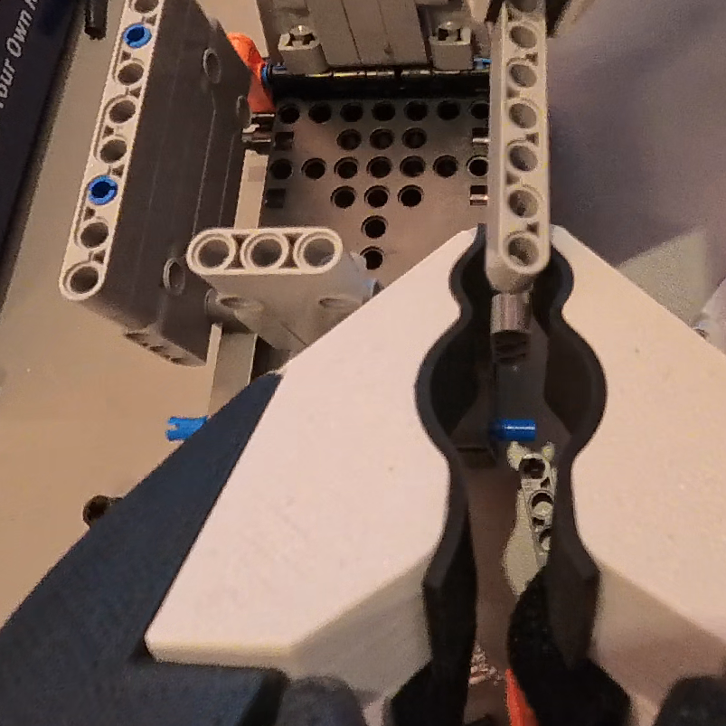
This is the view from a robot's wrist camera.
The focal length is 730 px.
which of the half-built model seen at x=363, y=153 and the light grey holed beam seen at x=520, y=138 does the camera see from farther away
The half-built model
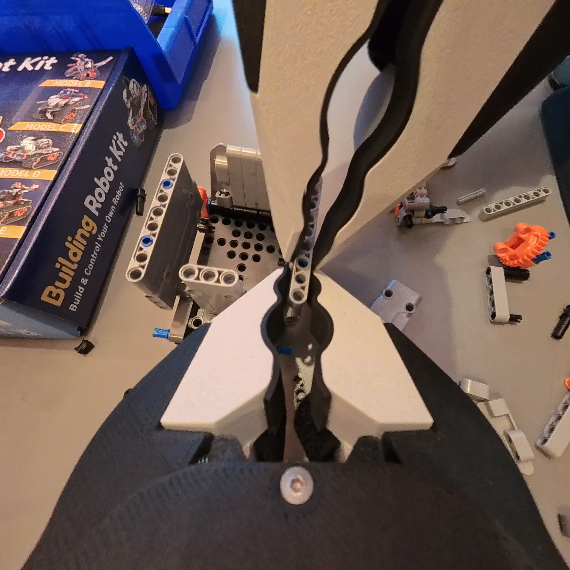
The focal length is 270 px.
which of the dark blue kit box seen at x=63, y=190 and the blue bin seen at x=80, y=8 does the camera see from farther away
The blue bin
